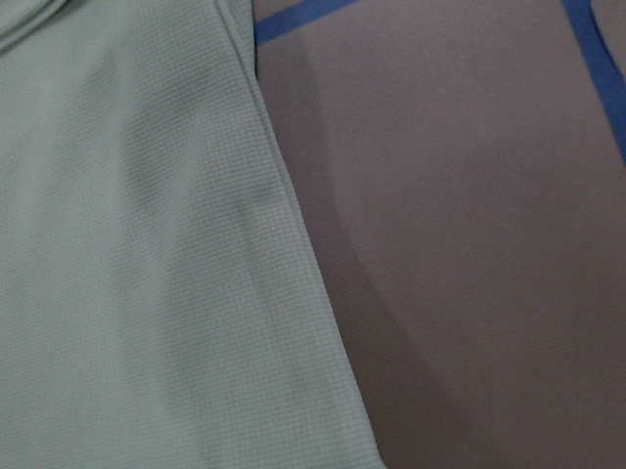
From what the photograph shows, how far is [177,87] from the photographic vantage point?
0.197 meters

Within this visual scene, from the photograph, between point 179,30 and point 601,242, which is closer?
point 601,242

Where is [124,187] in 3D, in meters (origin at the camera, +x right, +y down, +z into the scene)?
(-0.086, -0.021, 0.205)

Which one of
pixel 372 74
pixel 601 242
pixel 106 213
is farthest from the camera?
pixel 106 213

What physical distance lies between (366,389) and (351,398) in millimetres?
14

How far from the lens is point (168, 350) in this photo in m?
0.196

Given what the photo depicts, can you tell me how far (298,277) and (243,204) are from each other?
0.039m

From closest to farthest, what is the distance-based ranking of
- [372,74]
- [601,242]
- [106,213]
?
[601,242] < [372,74] < [106,213]

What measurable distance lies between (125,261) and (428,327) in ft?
0.446

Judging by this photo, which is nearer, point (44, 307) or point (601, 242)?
point (601, 242)

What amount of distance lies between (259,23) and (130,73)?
61mm

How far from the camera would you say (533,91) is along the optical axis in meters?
0.170

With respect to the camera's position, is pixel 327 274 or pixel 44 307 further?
pixel 44 307

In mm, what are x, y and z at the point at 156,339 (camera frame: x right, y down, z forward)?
(-69, 47, 198)

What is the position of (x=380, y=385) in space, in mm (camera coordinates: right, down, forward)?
(26, 61, 180)

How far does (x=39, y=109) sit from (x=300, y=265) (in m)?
0.149

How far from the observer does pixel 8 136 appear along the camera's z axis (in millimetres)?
220

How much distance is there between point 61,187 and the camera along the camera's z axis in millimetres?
212

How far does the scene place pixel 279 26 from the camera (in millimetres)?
193

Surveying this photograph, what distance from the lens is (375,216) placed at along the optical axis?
18.2 cm

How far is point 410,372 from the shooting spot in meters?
0.177

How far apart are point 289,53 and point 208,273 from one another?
10.0 cm

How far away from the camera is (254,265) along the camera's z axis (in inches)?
7.40
